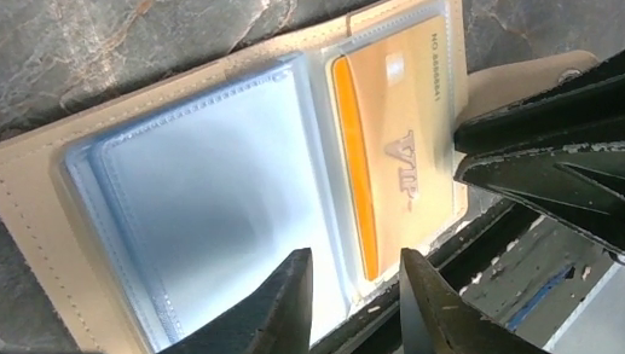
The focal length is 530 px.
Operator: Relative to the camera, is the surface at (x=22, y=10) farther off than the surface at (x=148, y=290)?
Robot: no
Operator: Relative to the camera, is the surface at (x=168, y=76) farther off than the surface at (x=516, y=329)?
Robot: no
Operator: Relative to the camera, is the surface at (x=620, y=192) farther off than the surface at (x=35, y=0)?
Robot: yes
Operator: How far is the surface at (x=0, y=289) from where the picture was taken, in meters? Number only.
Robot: 0.122
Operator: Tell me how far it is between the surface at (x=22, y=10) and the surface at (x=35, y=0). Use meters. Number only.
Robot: 0.003
